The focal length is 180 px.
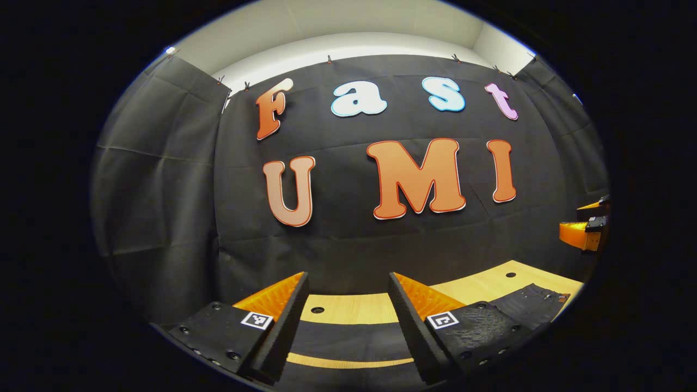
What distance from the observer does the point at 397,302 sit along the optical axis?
102 mm

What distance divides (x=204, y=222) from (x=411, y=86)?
1.205m

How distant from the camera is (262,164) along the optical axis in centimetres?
77.9

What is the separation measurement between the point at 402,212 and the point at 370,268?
0.996 ft

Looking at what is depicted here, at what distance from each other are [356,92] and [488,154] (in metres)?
0.700

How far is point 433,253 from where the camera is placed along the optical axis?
0.650 metres

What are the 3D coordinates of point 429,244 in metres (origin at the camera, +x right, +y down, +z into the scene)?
(0.339, 0.215, 0.651)

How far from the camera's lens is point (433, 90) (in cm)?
60.5

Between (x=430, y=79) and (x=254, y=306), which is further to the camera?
(x=430, y=79)

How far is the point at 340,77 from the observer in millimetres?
704

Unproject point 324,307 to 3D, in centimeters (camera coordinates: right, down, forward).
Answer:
(-10.4, 53.4, 61.4)

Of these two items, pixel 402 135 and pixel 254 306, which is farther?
pixel 402 135

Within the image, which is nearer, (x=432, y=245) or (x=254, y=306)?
(x=254, y=306)

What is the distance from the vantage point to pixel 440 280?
65.6cm

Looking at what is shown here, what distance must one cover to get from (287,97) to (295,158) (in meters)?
0.423

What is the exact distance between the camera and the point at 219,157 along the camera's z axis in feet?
2.249

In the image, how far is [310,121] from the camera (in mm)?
714

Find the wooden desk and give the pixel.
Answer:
(490, 286)
